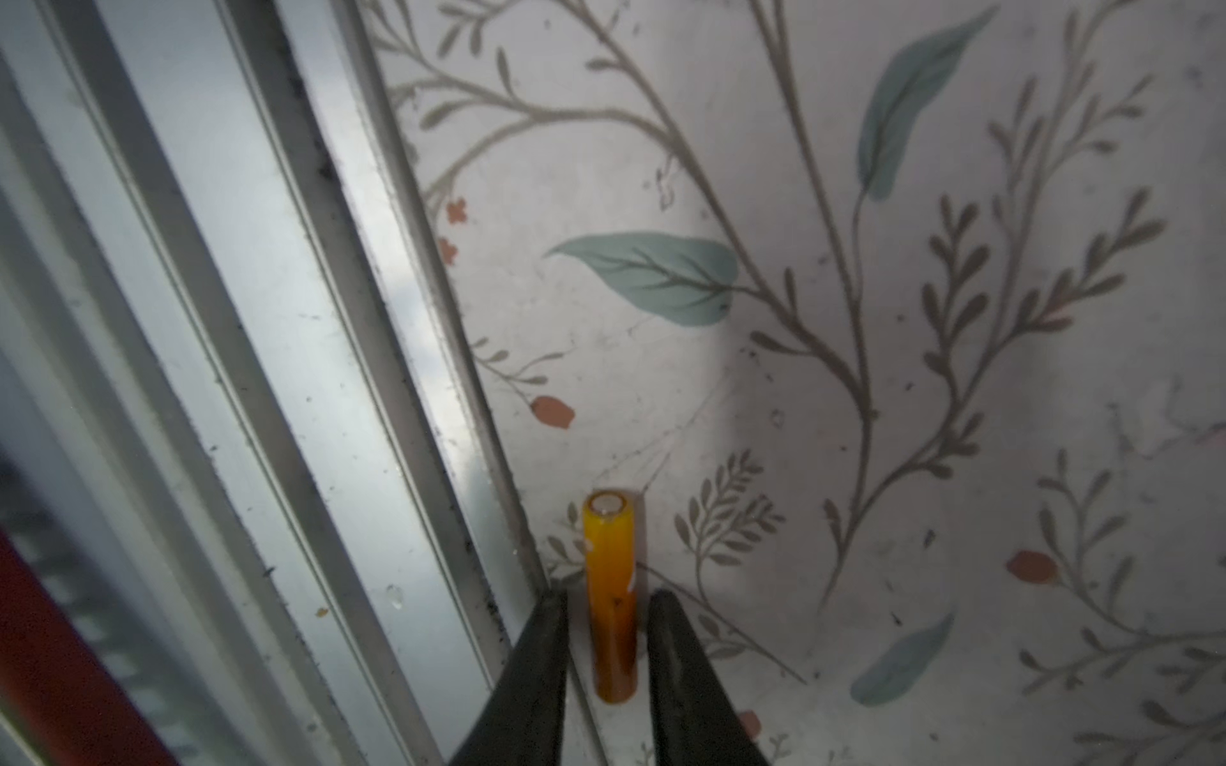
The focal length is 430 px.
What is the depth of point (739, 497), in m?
0.088
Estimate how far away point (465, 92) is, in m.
0.072
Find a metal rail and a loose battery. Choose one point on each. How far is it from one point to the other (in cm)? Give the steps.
Metal rail: pixel (371, 398), depth ≈ 8.6 cm
Loose battery: pixel (612, 583), depth ≈ 8.8 cm
Gap in the image plane ≈ 6.0 cm
Depth gap = 8.8 - 8.6 = 0.2 cm
Straight-line distance = sqrt(gap in the image plane^2 + depth gap^2) = sqrt(6.0^2 + 0.2^2) = 6.0 cm
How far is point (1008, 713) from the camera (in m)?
0.100
